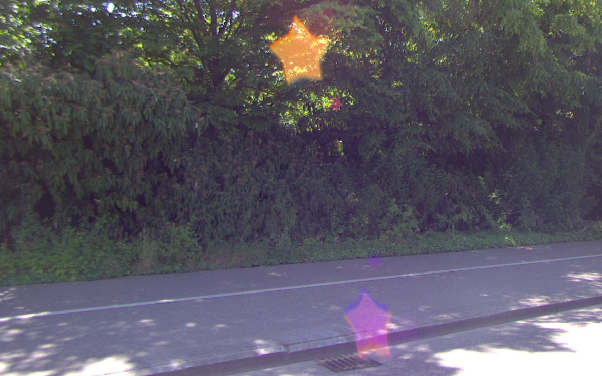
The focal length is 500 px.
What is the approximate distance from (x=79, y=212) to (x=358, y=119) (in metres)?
6.67

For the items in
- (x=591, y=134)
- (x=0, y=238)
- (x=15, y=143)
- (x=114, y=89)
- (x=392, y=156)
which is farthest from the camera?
(x=591, y=134)

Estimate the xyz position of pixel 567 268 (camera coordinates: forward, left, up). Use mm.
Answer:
(8770, -4846, -1417)

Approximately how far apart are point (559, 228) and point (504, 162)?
2.34 metres

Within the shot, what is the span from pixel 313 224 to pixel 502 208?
216 inches

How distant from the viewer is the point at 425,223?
1330 centimetres

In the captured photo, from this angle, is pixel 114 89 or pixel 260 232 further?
pixel 260 232

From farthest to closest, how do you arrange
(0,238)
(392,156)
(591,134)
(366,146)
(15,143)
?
(591,134) → (366,146) → (392,156) → (0,238) → (15,143)

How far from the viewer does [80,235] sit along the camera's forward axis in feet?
30.2

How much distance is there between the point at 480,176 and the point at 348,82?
5256 mm

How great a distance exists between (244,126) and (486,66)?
6.50 meters

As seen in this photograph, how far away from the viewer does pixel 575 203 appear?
14869 mm

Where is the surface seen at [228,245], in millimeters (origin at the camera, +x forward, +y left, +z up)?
(10041, 1369, -1063)

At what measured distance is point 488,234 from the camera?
12.3 m

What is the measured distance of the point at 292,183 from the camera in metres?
11.9

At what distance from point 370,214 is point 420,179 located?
1.55 metres

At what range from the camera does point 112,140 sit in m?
9.78

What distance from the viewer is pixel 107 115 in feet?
28.7

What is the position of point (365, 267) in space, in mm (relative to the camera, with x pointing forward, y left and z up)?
(8929, -1161, -1355)

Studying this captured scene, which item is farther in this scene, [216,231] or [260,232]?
[260,232]

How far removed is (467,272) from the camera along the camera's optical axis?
27.6 ft

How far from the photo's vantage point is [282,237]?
10.3 meters

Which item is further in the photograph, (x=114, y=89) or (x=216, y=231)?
(x=216, y=231)
